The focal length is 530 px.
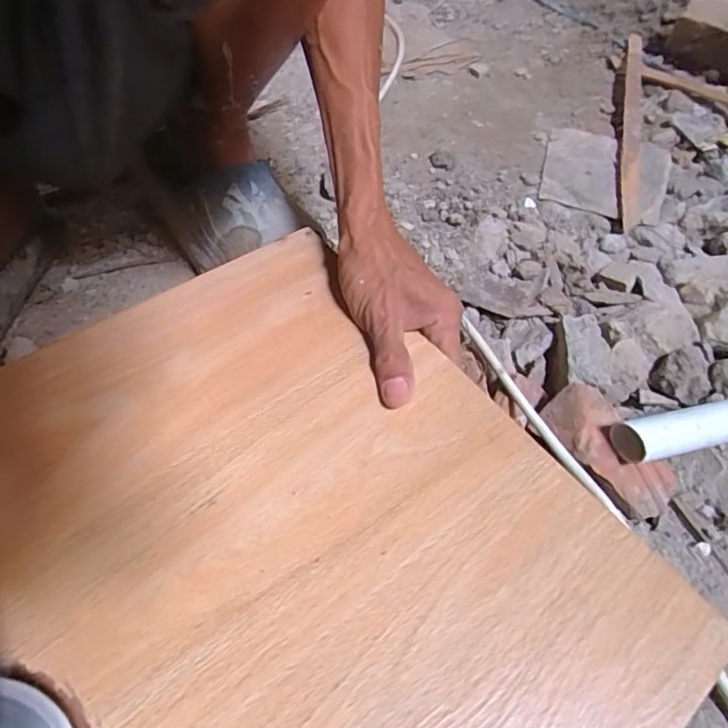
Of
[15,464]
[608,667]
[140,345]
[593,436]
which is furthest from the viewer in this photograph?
[593,436]

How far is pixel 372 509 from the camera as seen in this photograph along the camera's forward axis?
0.311 meters

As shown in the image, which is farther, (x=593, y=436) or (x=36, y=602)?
(x=593, y=436)

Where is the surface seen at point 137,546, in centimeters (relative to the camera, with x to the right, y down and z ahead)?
(-12.2, 9.7, 29.2)

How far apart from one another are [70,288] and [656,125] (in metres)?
0.777

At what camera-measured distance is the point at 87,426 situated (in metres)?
0.331

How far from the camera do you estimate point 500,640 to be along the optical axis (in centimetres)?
27.5

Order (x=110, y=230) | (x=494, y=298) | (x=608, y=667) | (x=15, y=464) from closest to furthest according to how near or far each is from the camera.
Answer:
1. (x=608, y=667)
2. (x=15, y=464)
3. (x=494, y=298)
4. (x=110, y=230)

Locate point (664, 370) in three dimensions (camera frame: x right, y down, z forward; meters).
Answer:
(0.268, 0.004, 0.468)

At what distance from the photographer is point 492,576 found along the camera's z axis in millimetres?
293

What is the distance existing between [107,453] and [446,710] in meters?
0.230

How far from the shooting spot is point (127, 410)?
33.8cm

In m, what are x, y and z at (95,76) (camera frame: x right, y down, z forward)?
(-0.157, -0.169, 0.295)

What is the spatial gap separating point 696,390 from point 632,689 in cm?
28.1

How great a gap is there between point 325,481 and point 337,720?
114 millimetres

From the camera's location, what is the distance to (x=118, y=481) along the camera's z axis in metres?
0.312

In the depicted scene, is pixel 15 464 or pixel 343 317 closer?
pixel 15 464

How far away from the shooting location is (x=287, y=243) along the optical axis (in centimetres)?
43.7

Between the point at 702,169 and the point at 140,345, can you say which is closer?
the point at 140,345

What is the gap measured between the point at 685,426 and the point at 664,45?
0.774 m

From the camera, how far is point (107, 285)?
0.522 m

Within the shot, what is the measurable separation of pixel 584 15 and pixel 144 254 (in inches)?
33.60

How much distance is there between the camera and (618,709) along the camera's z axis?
25.7cm
